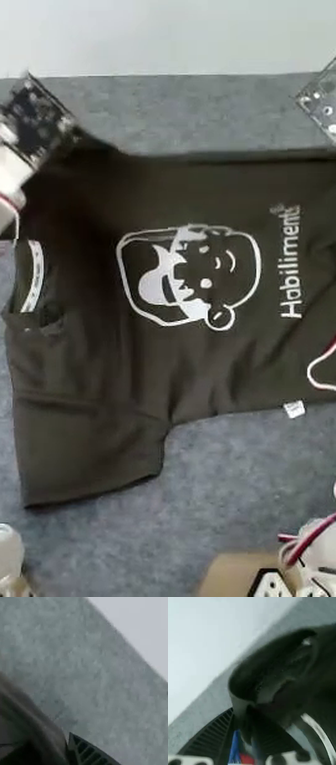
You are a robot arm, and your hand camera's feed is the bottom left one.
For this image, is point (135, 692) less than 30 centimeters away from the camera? No.
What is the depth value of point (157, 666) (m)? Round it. 0.44 meters or so.
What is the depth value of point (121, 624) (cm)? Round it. Approximately 40 centimeters.
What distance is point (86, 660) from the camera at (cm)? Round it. About 35 centimeters.
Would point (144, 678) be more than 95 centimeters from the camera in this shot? No.
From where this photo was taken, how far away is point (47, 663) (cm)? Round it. Somewhere near 31 centimeters.
